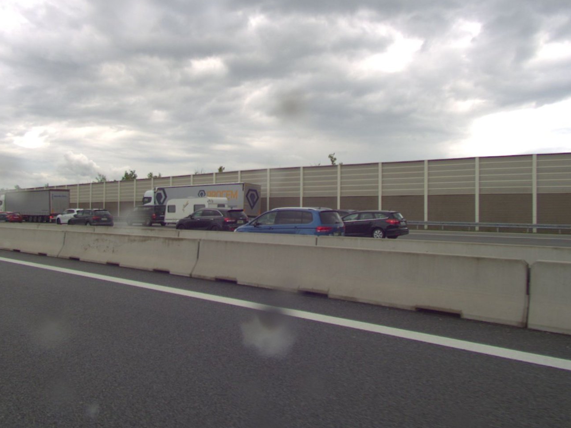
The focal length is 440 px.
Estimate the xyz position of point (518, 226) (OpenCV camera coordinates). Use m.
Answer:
(17.70, 0.93, 35.65)

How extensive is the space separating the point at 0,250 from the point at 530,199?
119ft

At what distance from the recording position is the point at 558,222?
35.6 meters

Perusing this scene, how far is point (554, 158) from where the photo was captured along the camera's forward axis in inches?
1414

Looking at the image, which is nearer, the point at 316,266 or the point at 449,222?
the point at 316,266

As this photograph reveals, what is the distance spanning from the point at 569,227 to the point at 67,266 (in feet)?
115

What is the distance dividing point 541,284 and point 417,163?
3628cm

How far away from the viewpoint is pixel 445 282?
20.7 feet

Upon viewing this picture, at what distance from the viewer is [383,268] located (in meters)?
6.79

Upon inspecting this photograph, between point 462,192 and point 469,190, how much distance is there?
19.9 inches

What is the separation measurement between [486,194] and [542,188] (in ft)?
12.5

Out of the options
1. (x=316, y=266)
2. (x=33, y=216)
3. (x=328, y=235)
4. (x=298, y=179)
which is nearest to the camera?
(x=316, y=266)

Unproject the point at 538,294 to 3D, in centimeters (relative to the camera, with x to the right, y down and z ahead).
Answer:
(302, 94, 564)

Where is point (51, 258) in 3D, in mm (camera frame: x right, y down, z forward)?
(-7125, 1322, 12922)

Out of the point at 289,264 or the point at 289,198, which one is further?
the point at 289,198

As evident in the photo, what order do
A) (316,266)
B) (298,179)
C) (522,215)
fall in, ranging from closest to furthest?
(316,266), (522,215), (298,179)

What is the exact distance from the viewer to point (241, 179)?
4942cm

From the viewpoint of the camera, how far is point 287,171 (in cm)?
4636

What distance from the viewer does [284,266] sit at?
25.8 feet

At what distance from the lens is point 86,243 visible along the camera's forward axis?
12027 millimetres

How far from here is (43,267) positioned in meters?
10.9

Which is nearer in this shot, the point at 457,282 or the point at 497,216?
the point at 457,282

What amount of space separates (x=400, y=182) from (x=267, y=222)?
27.7 metres
